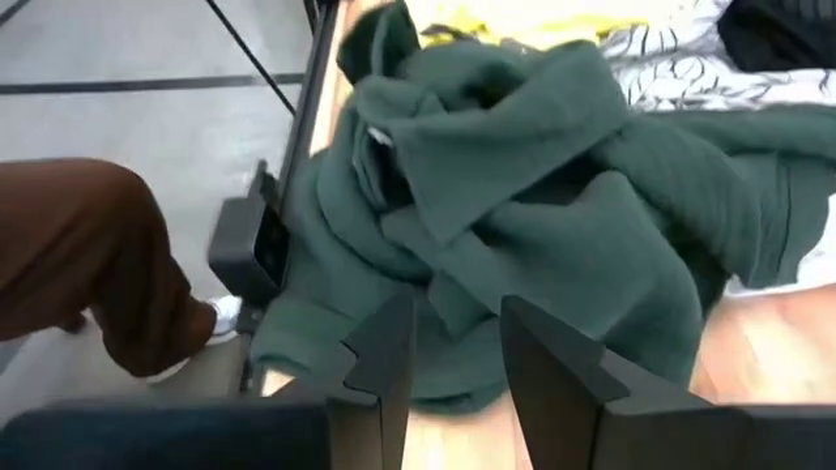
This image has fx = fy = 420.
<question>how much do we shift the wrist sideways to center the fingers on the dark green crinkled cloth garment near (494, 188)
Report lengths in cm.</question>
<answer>2 to the right</answer>
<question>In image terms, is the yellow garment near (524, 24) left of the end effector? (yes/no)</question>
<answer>no</answer>
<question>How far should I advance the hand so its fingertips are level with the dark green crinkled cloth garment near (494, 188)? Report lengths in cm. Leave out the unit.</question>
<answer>9</answer>
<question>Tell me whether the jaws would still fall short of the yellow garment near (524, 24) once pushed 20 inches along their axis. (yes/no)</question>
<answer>no</answer>
